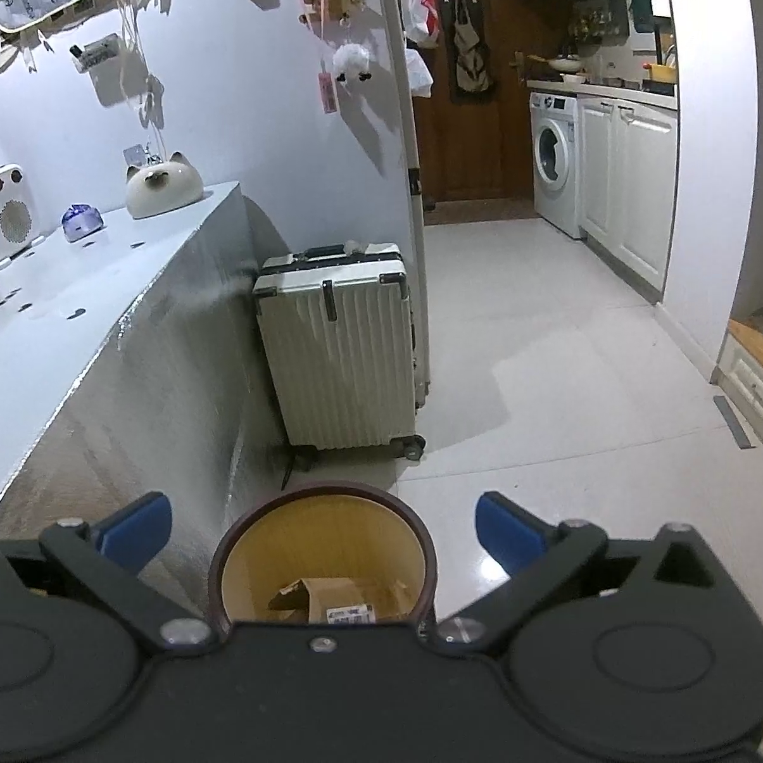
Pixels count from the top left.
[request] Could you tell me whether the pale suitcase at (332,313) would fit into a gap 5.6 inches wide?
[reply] Nope.
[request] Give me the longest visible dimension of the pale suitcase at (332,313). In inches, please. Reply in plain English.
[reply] End to end, the pale suitcase at (332,313) spans about 20.4 inches.
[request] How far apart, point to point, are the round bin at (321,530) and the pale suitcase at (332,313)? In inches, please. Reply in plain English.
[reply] The pale suitcase at (332,313) lies at a distance from the round bin at (321,530) of about 21.5 inches.
